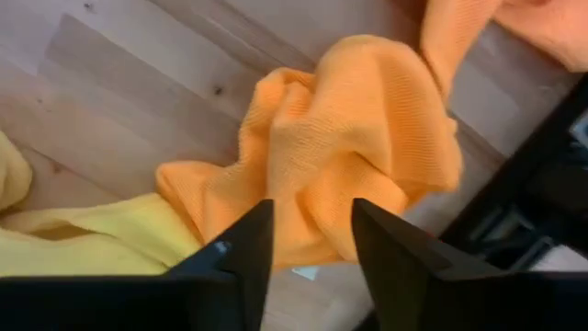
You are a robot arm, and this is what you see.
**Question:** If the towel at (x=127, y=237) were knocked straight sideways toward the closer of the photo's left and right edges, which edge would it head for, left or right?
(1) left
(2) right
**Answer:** (1)

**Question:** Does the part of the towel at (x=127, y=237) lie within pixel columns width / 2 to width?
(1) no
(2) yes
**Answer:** (1)

